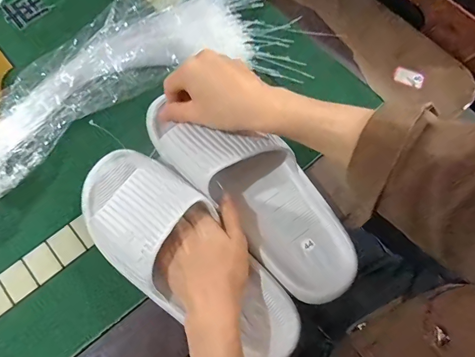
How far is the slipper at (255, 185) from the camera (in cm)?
37.5
